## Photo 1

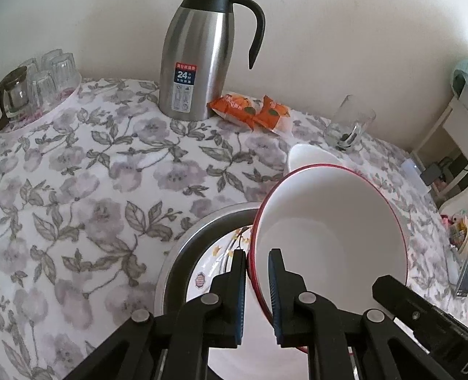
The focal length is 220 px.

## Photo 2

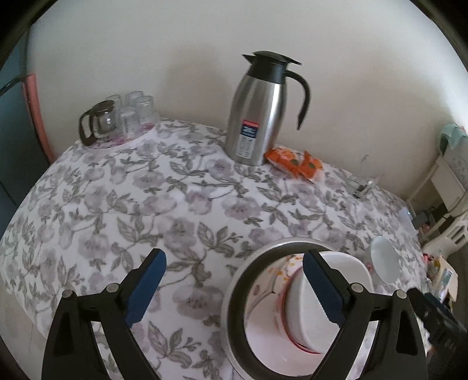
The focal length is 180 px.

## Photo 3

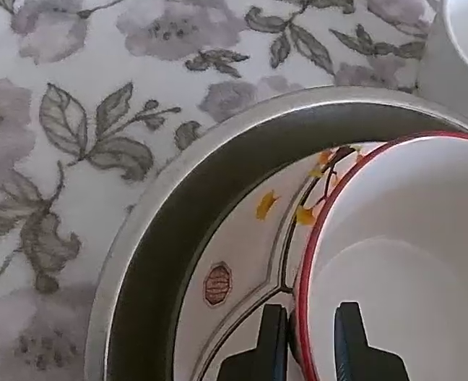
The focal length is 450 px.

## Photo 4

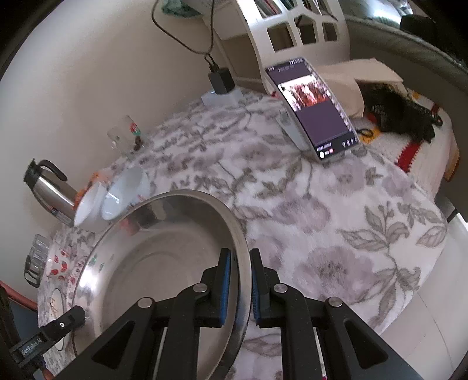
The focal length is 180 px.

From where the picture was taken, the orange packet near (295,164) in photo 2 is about 16.8 inches away.
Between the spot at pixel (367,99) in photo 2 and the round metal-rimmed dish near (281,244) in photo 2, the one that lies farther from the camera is the spot at pixel (367,99) in photo 2.
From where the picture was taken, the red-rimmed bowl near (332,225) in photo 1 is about 6.2 inches away.
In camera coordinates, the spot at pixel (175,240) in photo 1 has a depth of 10.5 inches.
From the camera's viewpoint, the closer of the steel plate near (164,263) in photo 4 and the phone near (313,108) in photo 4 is the steel plate.
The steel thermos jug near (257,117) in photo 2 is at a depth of 13.7 inches.
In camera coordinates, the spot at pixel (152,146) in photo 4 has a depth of 17.0 inches.
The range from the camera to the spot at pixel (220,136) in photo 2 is 20.0 inches.
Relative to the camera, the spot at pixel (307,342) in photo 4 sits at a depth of 1.8 inches.
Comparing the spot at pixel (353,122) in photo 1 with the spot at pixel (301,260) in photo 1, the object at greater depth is the spot at pixel (353,122) in photo 1.
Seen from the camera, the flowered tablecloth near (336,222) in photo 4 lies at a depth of 6.8 inches.
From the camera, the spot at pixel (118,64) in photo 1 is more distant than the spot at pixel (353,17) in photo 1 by 4.0 inches.
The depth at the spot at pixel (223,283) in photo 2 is 10.0 inches.
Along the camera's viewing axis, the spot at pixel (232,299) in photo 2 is 7.4 inches out.
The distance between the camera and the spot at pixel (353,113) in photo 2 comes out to 16.3 inches.
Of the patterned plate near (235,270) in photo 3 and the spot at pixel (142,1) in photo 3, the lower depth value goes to the patterned plate near (235,270) in photo 3.
